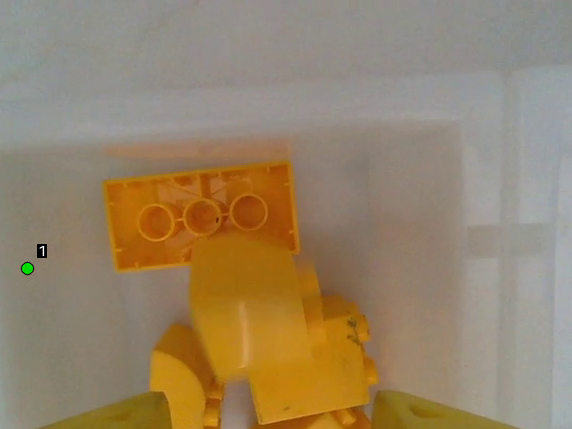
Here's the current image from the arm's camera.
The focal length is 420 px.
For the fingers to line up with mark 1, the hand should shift 6.0 cm to the left.
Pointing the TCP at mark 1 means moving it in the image up.
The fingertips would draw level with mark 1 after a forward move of 2.3 cm.
